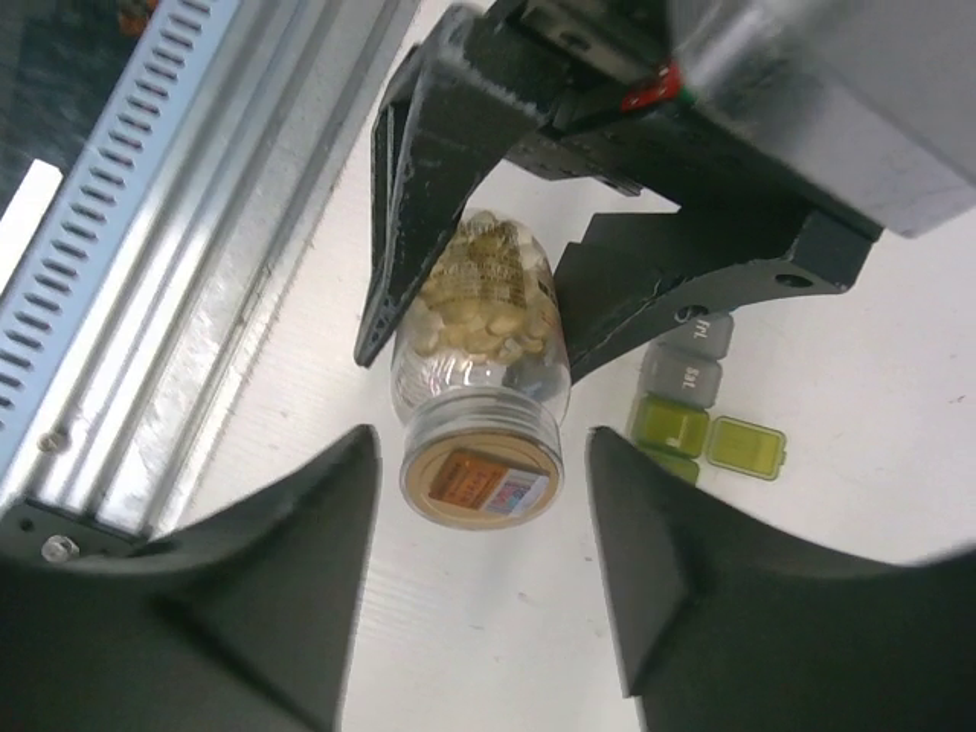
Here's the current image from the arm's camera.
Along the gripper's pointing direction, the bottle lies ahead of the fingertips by 0.008 m.
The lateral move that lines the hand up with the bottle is 0.001 m left.
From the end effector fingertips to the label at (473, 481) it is 0.013 m.
